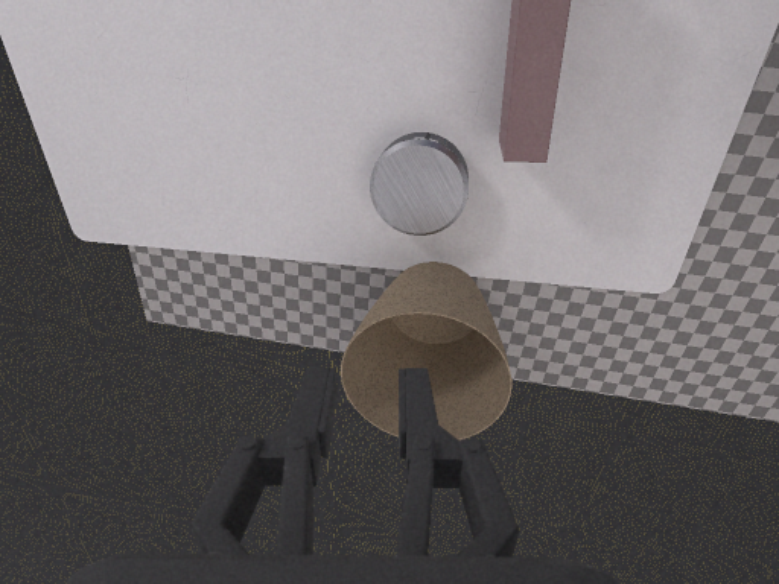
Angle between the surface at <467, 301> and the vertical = 9°
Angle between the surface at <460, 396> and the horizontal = 81°
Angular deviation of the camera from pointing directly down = 32°
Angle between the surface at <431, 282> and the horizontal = 80°
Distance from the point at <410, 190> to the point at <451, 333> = 0.17 metres
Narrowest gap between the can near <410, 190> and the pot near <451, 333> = 0.03 metres
